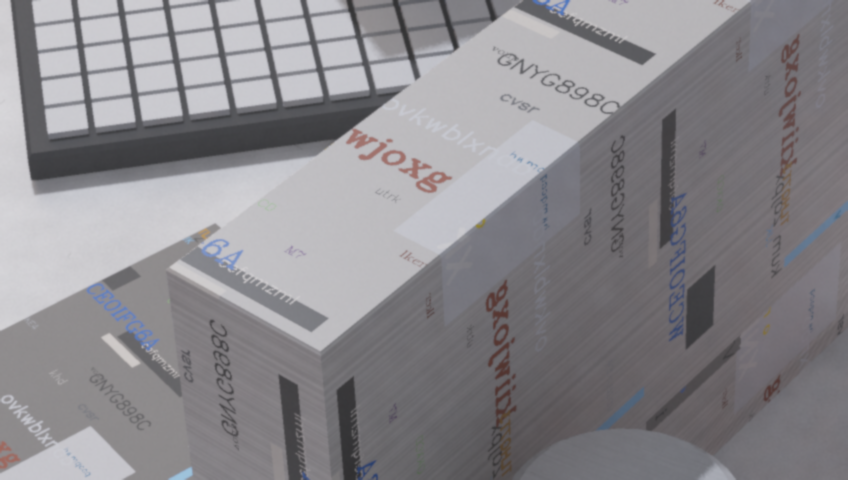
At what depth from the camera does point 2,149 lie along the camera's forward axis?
1.172 m

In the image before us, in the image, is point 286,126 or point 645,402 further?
point 286,126

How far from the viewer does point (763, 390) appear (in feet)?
3.391

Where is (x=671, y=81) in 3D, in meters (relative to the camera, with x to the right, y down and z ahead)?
(0.076, -0.049, 0.885)

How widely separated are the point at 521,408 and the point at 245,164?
29.5 centimetres

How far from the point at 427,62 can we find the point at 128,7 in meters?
0.134

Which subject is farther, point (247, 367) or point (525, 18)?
point (525, 18)

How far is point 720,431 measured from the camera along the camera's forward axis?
40.10 inches

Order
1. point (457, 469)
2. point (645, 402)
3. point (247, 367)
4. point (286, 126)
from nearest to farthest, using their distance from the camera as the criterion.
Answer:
1. point (247, 367)
2. point (457, 469)
3. point (645, 402)
4. point (286, 126)

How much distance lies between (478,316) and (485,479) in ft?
0.225

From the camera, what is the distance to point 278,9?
1.209 metres

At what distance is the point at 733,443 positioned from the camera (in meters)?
1.028

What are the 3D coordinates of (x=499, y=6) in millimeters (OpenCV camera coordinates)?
(32, -98, 1205)

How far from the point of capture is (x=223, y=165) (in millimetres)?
1159

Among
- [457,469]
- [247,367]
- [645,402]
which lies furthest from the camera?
[645,402]

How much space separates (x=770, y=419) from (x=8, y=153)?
1.107 ft

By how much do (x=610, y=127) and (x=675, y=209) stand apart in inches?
2.57

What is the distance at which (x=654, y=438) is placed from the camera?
875mm

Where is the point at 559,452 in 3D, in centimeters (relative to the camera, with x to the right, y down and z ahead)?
(4.1, 6.4, 87.2)

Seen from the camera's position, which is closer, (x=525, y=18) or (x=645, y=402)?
(x=525, y=18)

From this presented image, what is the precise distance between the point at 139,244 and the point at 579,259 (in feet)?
0.941

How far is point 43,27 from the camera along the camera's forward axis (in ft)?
3.957

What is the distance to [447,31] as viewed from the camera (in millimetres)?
1193
